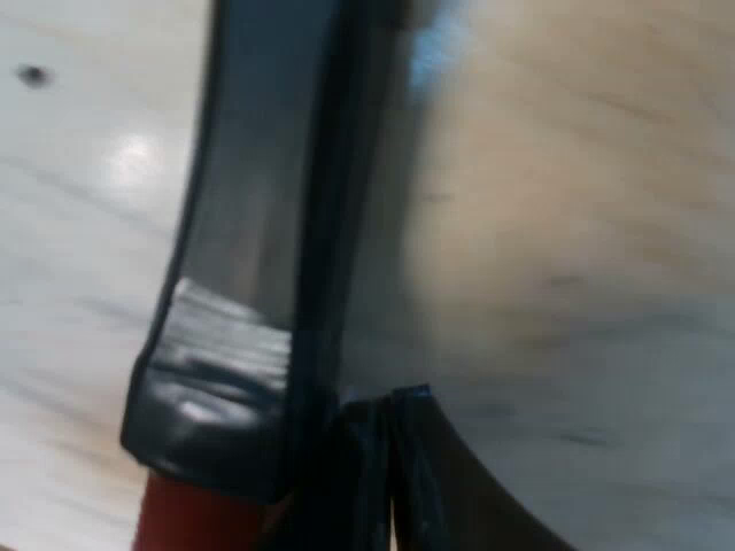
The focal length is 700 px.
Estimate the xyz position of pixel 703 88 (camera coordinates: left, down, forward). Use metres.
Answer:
(-0.043, -0.026, 0.094)

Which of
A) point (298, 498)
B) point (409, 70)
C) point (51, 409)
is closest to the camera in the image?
point (298, 498)

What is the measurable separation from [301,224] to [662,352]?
2.29 inches

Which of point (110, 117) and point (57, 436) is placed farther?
point (57, 436)

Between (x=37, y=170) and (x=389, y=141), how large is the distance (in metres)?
0.058

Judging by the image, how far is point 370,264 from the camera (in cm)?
11.0

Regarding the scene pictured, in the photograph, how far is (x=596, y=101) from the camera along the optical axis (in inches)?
3.80

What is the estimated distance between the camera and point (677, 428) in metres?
0.110

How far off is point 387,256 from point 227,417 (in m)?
0.035

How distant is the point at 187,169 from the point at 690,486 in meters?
0.094

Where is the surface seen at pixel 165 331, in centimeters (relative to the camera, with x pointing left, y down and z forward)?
(2.8, 0.6, 9.2)

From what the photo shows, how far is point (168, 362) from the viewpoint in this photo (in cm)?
9.3

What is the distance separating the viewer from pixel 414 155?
0.103 meters

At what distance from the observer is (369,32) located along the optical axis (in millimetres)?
91

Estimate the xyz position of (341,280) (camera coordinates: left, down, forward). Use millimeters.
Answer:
(5, -1, 103)

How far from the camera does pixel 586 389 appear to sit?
0.110 metres

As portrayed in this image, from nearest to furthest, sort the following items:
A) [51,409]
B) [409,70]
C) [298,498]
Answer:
[298,498] < [409,70] < [51,409]

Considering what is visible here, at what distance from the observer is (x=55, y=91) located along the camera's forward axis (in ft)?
0.361

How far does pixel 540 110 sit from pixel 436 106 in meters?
0.014

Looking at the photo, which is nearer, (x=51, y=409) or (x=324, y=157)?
(x=324, y=157)

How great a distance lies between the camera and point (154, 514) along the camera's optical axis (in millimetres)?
96

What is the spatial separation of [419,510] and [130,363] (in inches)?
2.69

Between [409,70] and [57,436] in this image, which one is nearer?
[409,70]
